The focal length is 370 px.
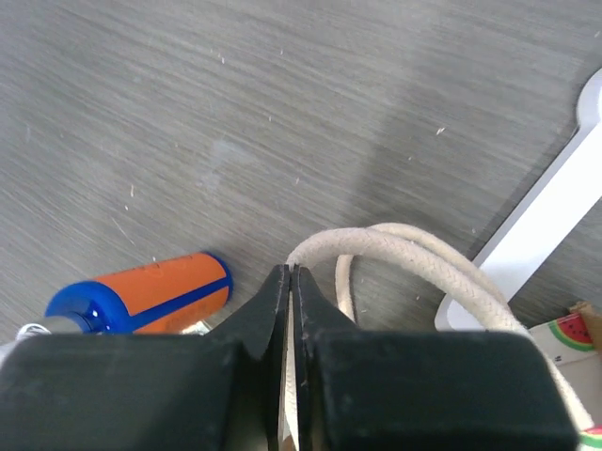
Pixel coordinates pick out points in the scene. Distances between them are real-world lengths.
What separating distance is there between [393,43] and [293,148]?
0.106m

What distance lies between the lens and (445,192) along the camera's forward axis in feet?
0.875

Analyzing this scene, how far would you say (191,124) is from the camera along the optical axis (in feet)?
1.054

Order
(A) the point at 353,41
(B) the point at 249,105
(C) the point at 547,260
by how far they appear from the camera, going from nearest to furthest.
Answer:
(C) the point at 547,260
(A) the point at 353,41
(B) the point at 249,105

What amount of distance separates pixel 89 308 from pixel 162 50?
0.240 meters

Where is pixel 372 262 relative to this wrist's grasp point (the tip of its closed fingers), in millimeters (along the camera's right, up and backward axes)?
(61, -8, -136)

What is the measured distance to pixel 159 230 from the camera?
33.9 centimetres

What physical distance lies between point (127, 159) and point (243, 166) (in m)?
0.118

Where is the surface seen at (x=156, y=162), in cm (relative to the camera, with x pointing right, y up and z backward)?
(-12.6, 6.2, -33.4)

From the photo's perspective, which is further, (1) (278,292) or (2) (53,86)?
(2) (53,86)

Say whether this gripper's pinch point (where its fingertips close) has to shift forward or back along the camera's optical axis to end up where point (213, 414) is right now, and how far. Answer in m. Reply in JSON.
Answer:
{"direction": "back", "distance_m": 0.116}

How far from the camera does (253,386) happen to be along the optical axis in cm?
5.0

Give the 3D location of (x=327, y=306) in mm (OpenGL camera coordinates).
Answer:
(8, -21, -99)

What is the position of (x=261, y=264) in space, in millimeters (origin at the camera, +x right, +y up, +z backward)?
(-29, -29, -312)

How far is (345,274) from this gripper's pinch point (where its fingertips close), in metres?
0.146

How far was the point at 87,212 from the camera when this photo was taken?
36.1 centimetres

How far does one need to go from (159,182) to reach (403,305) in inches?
9.27

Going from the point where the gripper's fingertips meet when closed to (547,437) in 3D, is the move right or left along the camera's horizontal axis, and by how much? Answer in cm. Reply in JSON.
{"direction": "right", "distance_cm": 2.2}

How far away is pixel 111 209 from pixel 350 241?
283 mm

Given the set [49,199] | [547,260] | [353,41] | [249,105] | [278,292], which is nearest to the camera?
[278,292]

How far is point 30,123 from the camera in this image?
0.374 meters

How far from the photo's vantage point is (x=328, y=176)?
0.290m

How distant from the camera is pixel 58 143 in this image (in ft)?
1.200

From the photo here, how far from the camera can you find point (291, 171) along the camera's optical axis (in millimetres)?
299

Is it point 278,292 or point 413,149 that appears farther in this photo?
point 413,149

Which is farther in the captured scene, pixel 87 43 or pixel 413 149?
pixel 87 43

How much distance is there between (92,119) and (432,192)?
0.316 metres
